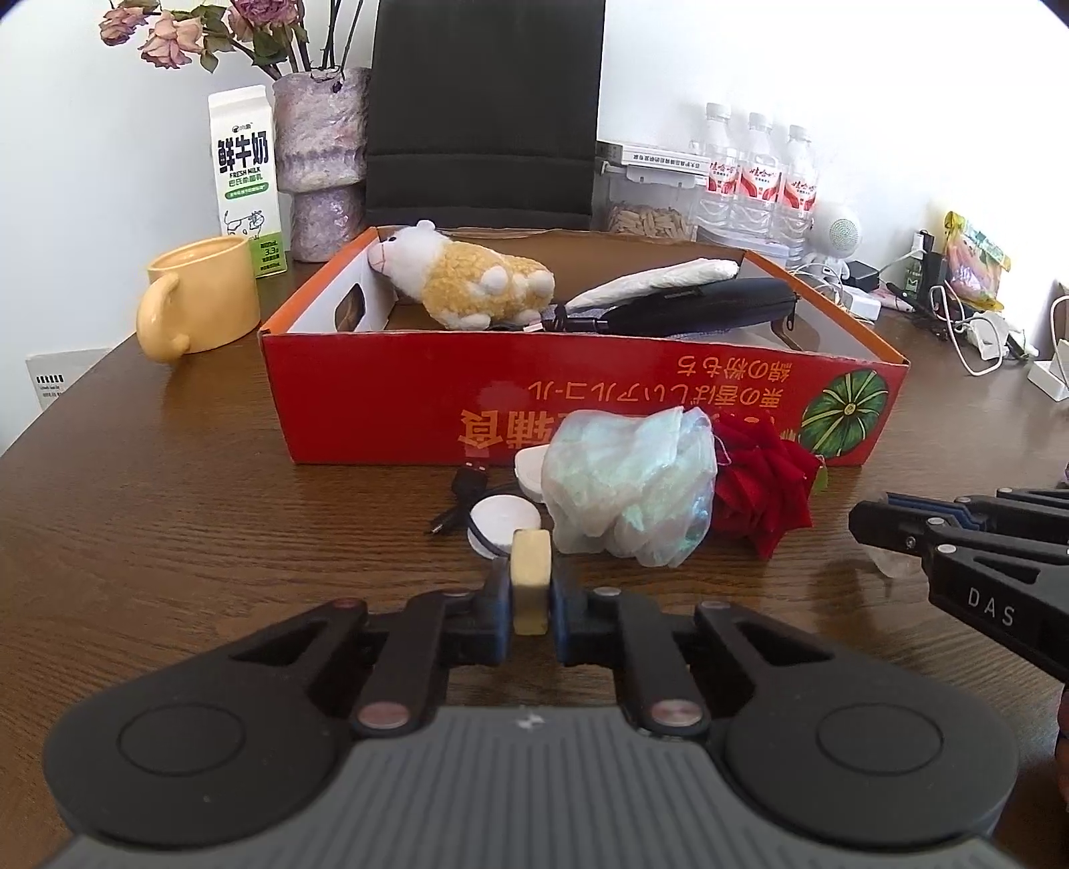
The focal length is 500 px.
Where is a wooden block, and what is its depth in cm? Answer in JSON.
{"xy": [532, 553], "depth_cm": 13.2}
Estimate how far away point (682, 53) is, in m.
0.47
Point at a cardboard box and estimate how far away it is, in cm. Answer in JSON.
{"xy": [369, 382], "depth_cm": 20.2}
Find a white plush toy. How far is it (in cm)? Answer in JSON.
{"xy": [466, 285], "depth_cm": 30.5}
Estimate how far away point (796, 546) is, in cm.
20.2
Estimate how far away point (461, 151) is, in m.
0.47
